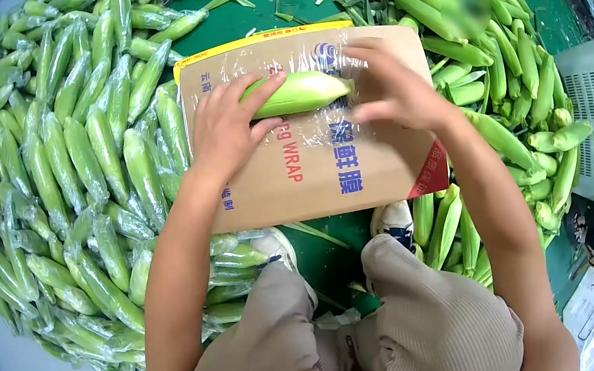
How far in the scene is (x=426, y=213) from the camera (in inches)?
19.44

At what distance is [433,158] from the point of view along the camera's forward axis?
1.125 feet

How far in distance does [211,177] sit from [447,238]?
0.512 metres

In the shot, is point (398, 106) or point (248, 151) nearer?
point (398, 106)

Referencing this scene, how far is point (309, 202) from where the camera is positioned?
371 millimetres

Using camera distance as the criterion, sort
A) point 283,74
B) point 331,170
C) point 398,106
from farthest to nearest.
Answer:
point 331,170 > point 283,74 > point 398,106

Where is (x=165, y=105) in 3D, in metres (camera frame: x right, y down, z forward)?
(-0.302, -0.182, 0.458)

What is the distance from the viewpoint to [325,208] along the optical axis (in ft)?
1.219

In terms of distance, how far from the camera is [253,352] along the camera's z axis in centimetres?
20.1

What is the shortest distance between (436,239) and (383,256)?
24.2 centimetres

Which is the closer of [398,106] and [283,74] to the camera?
[398,106]

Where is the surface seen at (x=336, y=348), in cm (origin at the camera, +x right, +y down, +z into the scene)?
(6.9, 29.7, 35.3)

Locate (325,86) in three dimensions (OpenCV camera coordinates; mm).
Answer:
(37, -134, 298)

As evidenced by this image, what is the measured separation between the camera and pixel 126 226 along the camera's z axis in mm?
389

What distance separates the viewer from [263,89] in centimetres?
28.5

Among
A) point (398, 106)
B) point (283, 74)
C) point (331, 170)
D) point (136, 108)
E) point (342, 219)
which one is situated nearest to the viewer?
point (398, 106)

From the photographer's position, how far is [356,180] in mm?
357

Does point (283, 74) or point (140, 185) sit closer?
point (283, 74)

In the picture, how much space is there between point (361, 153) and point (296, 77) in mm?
150

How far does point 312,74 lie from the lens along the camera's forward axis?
296mm

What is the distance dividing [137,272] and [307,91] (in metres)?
0.415

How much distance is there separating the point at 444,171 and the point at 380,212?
0.213 m

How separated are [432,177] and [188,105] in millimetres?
424
